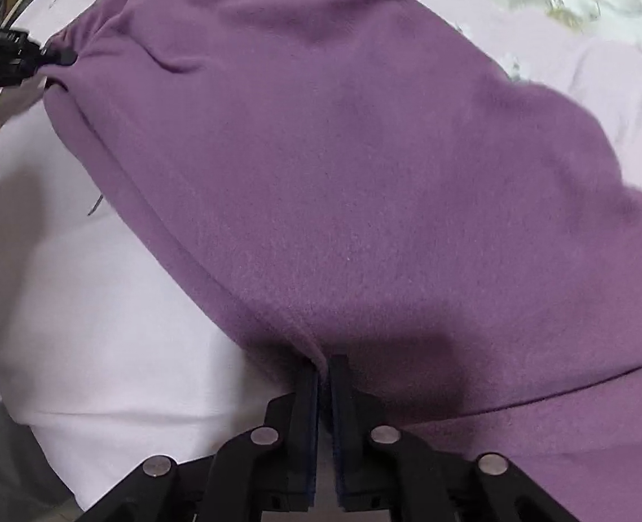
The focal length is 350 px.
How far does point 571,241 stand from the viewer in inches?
4.33

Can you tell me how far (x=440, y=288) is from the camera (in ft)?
0.369

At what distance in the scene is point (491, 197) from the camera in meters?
0.118

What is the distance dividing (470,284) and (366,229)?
4.1 centimetres

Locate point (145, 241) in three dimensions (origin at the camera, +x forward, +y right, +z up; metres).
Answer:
(0.137, -0.076, 0.009)

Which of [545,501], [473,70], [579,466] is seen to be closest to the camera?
[545,501]

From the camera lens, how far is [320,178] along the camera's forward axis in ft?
0.427

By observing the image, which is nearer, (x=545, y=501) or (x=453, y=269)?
(x=545, y=501)

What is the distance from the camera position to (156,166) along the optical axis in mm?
139

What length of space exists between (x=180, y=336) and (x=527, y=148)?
0.161 metres

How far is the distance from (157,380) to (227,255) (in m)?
0.060

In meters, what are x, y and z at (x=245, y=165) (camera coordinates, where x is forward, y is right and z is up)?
(0.136, -0.031, 0.039)

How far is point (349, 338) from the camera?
4.44 inches

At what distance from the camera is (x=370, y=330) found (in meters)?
0.112

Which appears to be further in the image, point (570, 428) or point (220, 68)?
point (220, 68)

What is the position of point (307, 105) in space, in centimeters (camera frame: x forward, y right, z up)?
(14.1, -0.6, 6.8)

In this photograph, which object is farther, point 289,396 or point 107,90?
point 107,90

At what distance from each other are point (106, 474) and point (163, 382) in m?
0.060

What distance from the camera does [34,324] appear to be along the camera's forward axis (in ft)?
0.461

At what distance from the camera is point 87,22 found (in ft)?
0.677

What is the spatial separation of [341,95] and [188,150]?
0.232 feet

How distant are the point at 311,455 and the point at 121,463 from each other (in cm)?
10.6

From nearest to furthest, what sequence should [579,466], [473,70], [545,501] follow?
[545,501] < [579,466] < [473,70]
